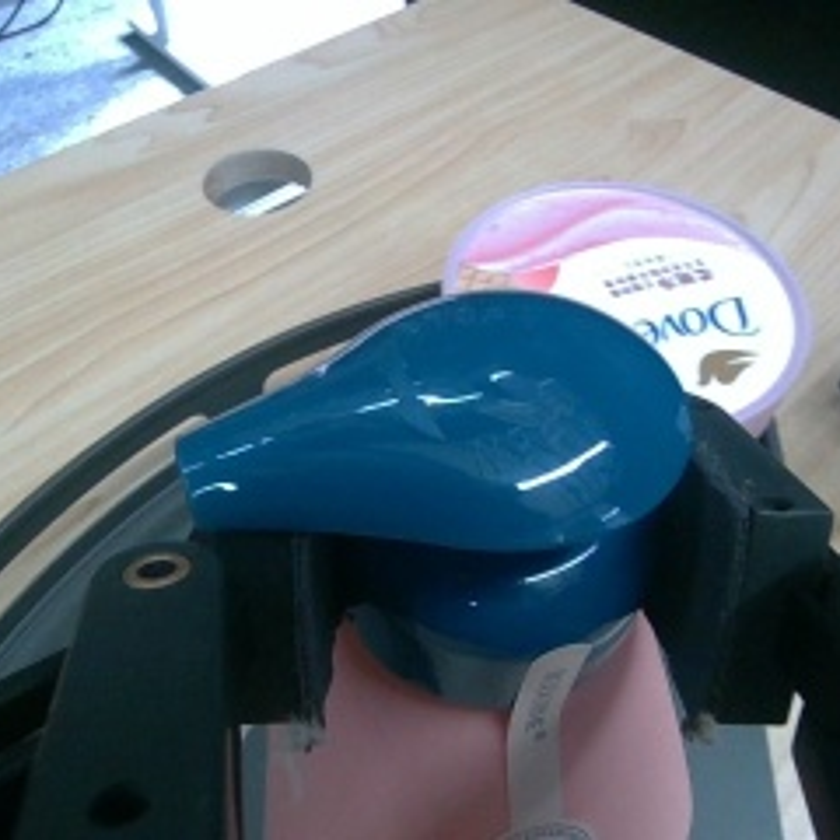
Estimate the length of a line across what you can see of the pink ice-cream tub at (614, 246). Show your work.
Real size ≈ 9.3 cm
Edge pixels: (490, 210), (802, 352)
Size in pixels = √((802 - 490)² + (352 - 210)²) = 343 px
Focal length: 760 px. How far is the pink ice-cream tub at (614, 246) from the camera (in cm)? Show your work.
Distance = focal length · real size / size in pixels = 760 · 9.3 / 343 = 20.6 cm
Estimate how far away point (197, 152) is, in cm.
36.6
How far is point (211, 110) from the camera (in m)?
0.388
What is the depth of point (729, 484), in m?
0.079
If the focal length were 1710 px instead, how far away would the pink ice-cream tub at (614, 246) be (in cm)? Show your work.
Distance = focal length · real size / size in pixels = 1710 · 9.3 / 343 = 46.4 cm
